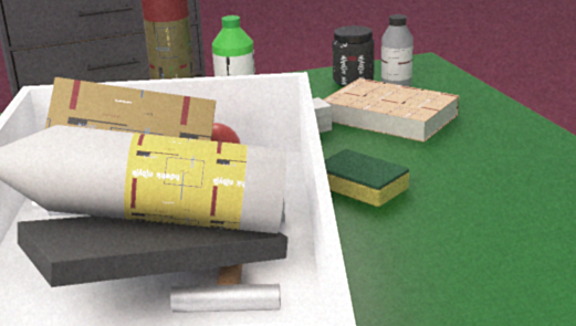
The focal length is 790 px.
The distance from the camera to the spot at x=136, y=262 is 734 mm.
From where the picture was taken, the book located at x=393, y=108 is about 1227 mm away.
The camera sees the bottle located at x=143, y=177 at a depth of 767 mm.
